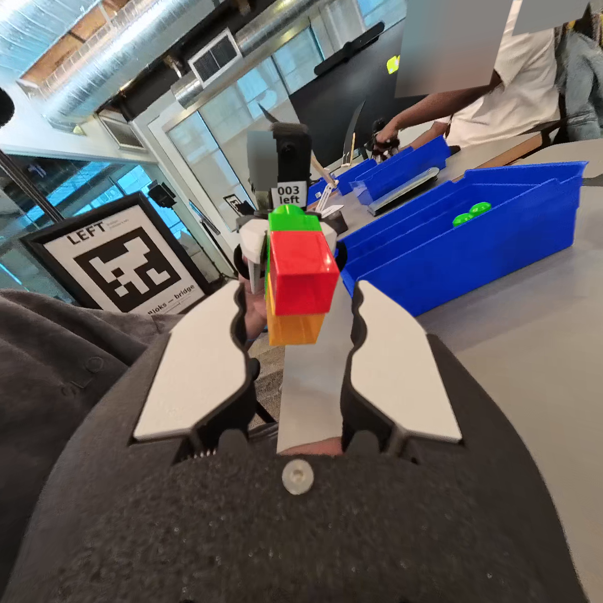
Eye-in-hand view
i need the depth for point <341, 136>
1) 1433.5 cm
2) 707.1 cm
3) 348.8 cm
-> 3) 348.8 cm
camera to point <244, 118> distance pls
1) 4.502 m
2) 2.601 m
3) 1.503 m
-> 1) 4.502 m
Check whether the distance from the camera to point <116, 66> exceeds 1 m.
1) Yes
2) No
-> 1) Yes
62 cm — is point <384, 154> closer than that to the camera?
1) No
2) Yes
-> 1) No
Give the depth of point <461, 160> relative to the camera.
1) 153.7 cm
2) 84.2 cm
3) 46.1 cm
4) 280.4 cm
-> 2) 84.2 cm
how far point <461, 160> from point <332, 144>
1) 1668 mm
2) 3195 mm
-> 2) 3195 mm
